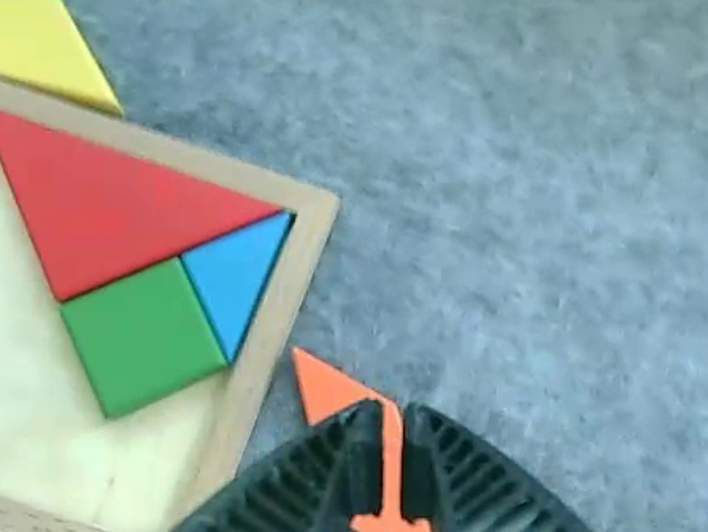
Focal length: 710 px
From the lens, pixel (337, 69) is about 24 cm away.
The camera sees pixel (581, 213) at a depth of 23 cm.
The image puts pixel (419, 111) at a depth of 24 cm.
